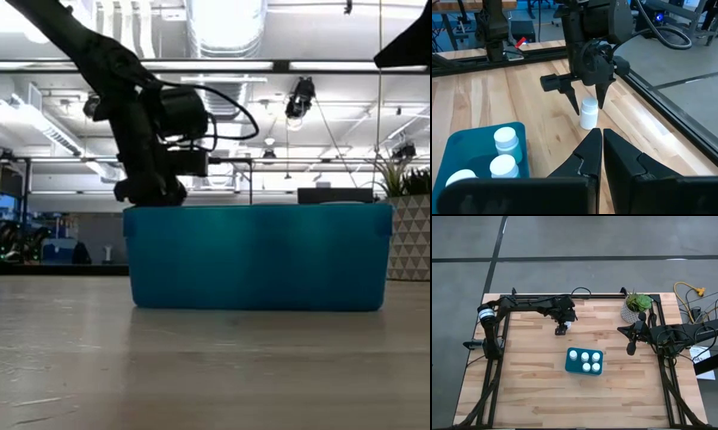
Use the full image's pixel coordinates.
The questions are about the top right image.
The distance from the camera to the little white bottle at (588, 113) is 425 mm.
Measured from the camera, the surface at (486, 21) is 556 mm away.
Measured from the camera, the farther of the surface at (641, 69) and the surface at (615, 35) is the surface at (641, 69).
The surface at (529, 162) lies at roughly 383 mm from the camera.
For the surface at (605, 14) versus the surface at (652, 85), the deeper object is the surface at (652, 85).
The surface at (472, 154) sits 386 mm from the camera.
